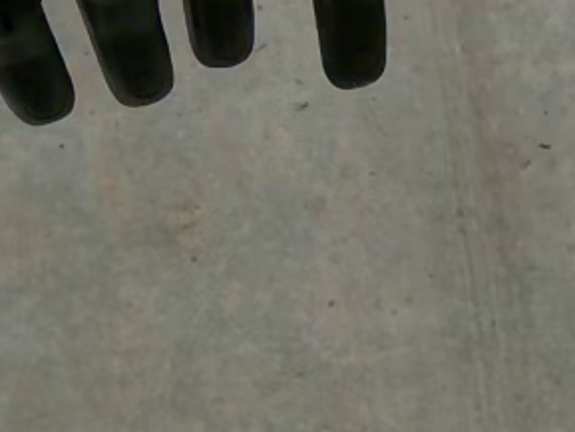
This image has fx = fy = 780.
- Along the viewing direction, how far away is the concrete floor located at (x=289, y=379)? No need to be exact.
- The camera is 67 centimetres from the concrete floor located at (x=289, y=379).
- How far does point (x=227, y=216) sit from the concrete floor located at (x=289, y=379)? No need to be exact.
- Estimated: 15 centimetres.
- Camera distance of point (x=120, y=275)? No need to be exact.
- That's 67 centimetres.
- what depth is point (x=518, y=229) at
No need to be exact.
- Somewhere near 69 centimetres.
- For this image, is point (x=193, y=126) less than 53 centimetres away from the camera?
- nope
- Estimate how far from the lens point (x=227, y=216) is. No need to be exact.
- Approximately 68 centimetres.
